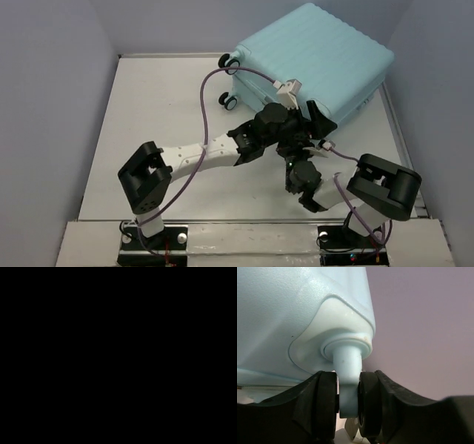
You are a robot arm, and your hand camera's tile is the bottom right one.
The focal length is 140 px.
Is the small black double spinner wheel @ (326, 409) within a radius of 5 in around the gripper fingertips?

yes

